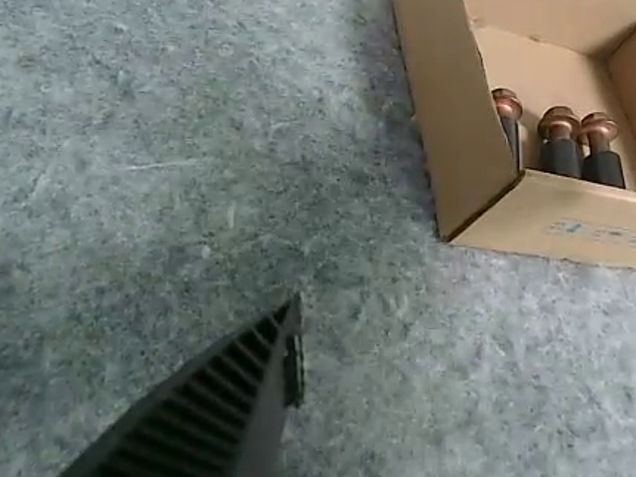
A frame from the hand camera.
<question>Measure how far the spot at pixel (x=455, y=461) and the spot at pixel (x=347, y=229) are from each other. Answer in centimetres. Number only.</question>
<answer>9.1</answer>
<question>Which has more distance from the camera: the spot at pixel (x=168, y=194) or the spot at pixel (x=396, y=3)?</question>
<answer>spot at pixel (x=396, y=3)</answer>
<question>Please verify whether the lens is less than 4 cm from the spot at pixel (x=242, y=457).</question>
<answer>no</answer>
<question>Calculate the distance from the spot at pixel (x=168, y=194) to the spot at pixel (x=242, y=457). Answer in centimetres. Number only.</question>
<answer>15.4</answer>
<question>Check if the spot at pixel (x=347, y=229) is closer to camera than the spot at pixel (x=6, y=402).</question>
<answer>no</answer>
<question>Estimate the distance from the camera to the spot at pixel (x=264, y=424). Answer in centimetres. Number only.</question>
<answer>10.5</answer>
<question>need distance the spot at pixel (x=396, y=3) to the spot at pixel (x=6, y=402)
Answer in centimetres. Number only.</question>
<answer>25.5</answer>
